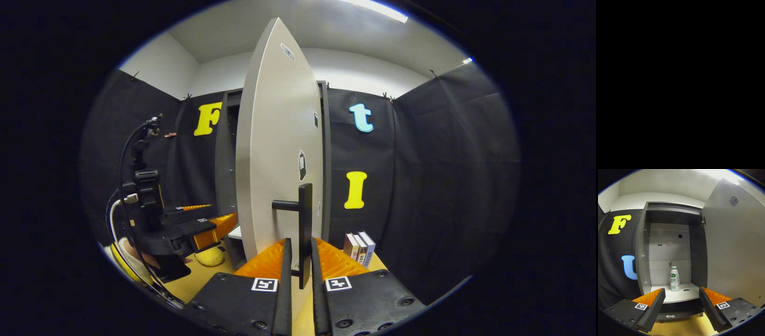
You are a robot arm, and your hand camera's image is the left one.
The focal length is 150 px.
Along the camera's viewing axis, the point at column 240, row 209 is 11.0 cm out.
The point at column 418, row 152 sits 68.7 cm from the camera.
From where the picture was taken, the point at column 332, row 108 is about 91.5 cm away.
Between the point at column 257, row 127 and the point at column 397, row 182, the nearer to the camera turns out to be the point at column 257, row 127.
